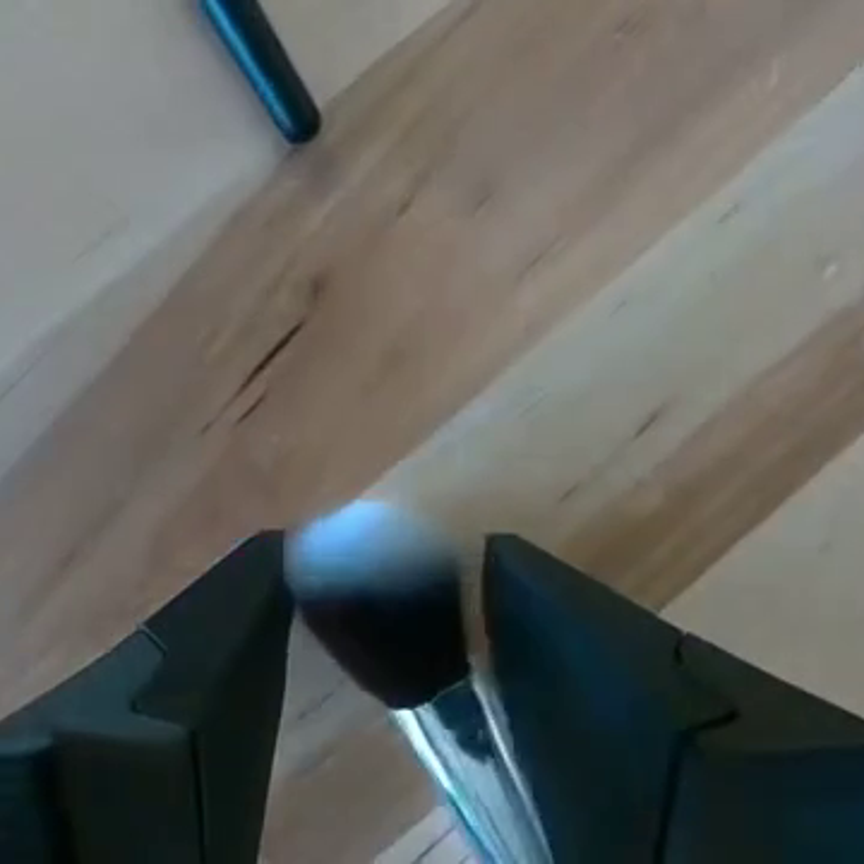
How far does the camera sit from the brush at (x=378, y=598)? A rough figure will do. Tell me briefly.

Depth: 4 in.

